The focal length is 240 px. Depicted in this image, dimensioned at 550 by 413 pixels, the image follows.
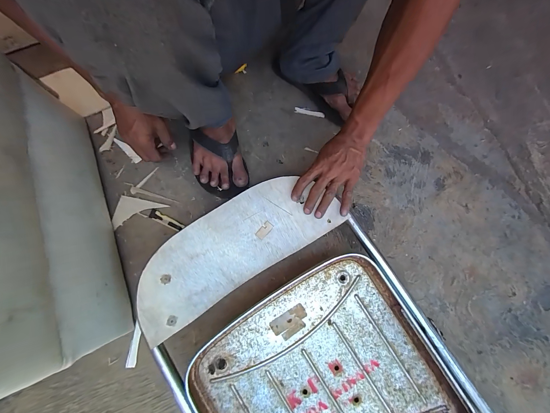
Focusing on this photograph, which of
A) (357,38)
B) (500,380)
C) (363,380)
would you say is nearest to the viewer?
(363,380)

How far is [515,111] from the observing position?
575mm

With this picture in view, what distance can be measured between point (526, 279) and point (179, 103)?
71.9cm

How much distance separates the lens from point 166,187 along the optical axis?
55.0cm

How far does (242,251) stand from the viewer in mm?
488

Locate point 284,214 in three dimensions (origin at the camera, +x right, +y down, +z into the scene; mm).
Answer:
(20, 15, 482)

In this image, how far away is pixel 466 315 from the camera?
0.48m

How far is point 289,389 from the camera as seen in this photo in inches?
15.74

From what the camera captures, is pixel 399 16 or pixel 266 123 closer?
pixel 399 16

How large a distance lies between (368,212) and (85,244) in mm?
552

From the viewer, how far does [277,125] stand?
581mm

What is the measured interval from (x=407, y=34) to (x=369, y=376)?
0.52 meters

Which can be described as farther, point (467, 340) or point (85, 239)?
point (467, 340)

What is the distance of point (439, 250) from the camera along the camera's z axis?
0.51 meters

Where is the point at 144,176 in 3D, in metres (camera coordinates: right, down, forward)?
(-0.305, -0.070, 0.556)

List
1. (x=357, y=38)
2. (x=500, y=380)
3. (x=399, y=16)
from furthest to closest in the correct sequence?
(x=357, y=38) → (x=500, y=380) → (x=399, y=16)

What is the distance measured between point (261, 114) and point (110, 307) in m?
0.50

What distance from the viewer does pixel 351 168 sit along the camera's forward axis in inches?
16.81

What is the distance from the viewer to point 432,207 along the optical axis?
53.2 cm

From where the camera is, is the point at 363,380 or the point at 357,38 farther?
the point at 357,38

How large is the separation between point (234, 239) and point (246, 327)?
0.16m

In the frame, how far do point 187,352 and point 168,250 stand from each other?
0.661 ft

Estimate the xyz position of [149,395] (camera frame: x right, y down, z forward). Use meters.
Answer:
(-0.239, 0.358, 0.452)
